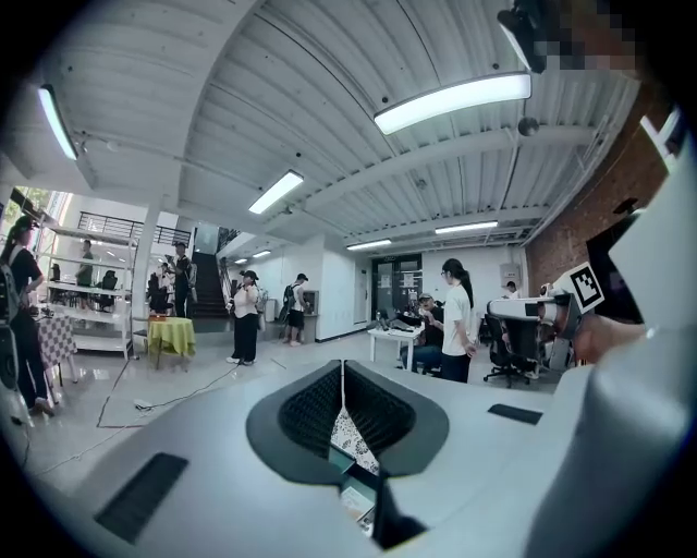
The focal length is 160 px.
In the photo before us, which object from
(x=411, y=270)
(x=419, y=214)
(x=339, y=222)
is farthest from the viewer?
(x=411, y=270)

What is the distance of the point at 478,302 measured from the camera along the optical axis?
3.629m

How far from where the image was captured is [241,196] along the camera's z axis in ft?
7.879

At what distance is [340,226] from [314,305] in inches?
78.79

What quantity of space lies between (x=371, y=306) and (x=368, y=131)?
485.6 centimetres

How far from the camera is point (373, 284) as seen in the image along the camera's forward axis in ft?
18.084

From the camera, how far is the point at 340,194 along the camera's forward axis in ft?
7.133

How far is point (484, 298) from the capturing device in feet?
11.728

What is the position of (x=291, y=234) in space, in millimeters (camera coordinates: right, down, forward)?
(-1410, -1169, 4158)

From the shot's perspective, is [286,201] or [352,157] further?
[286,201]

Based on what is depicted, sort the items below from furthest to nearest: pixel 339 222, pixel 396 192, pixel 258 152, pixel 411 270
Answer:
pixel 411 270 → pixel 339 222 → pixel 396 192 → pixel 258 152

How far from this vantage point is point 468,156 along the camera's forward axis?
4.617ft

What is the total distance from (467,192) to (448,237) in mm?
1660

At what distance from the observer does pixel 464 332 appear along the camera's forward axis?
104.0 centimetres

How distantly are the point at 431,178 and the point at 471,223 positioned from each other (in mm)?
1249

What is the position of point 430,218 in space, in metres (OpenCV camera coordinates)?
(1.792, -1.259, 3.078)

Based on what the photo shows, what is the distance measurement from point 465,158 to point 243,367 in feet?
13.567

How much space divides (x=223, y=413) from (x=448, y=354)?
149.6 centimetres

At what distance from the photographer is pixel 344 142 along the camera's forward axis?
4.866ft

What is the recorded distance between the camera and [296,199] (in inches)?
103.89

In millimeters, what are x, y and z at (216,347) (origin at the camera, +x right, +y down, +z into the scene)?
(-2501, 1332, 2588)

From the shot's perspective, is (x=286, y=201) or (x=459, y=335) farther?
(x=286, y=201)

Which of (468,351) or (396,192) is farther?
(396,192)
